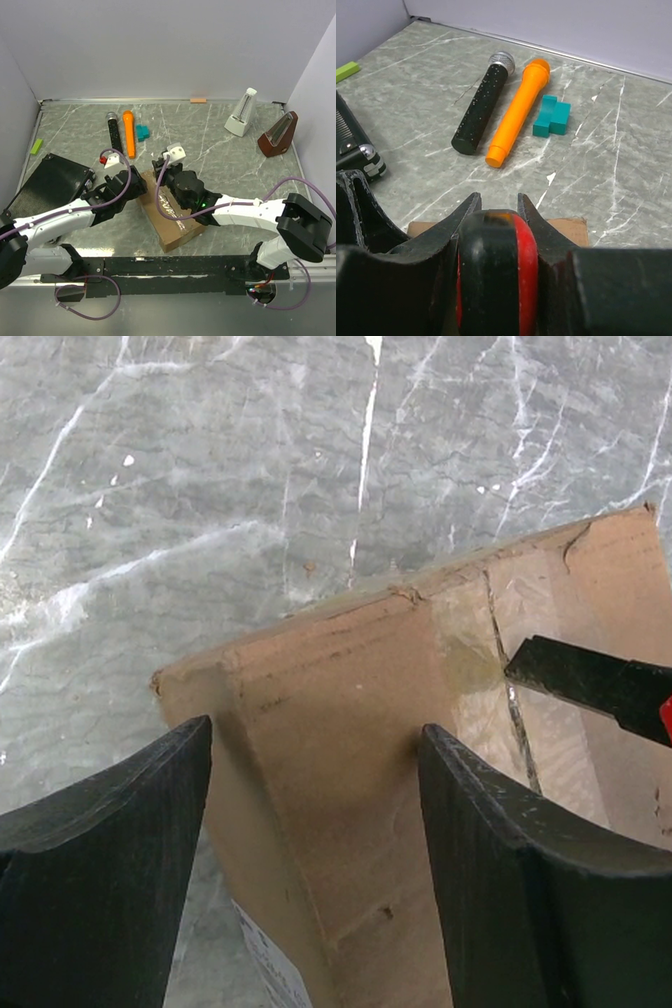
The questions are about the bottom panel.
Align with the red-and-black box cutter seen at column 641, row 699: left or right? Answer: That's right.
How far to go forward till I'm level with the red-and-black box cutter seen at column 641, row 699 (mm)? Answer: Roughly 14 millimetres ahead of the tips.
